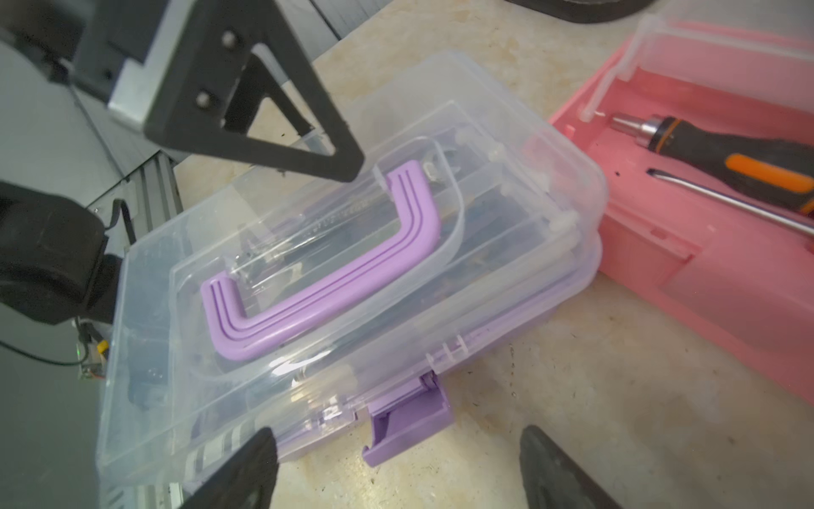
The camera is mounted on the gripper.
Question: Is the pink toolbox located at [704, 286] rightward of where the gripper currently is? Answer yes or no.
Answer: yes

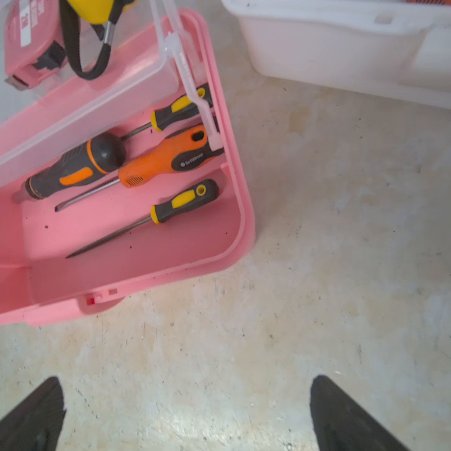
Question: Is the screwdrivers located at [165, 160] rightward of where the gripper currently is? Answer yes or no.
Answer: no

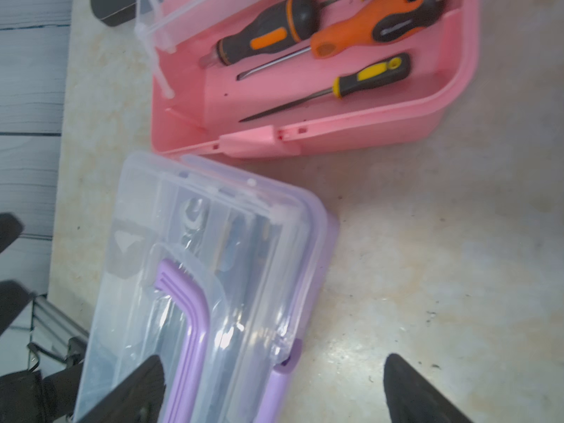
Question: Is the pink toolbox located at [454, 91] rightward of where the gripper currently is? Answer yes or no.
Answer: yes

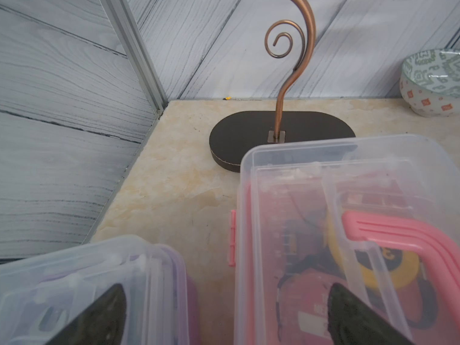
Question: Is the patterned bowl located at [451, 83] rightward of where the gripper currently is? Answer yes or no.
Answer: yes

